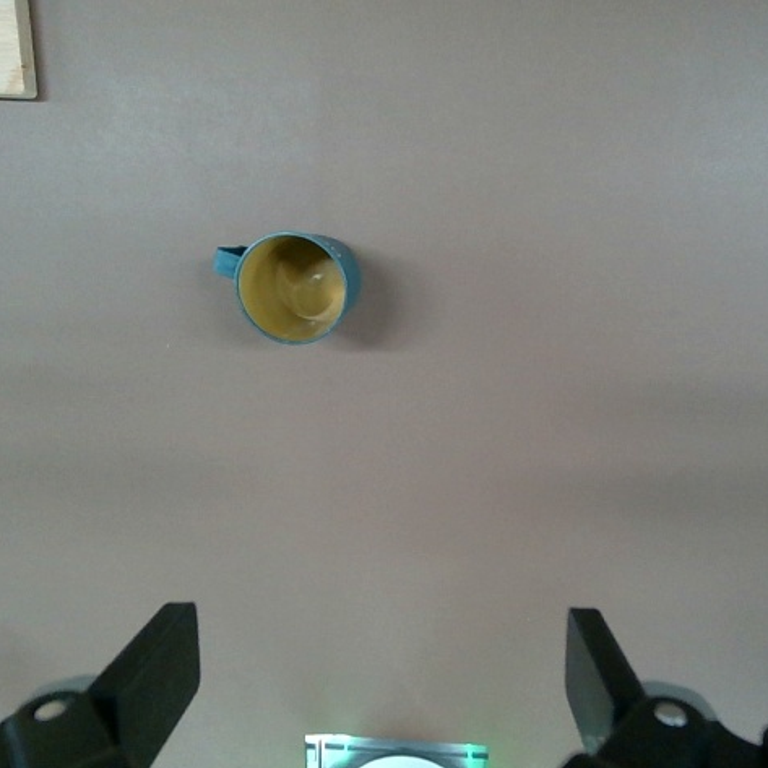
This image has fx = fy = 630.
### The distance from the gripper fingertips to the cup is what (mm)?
429mm

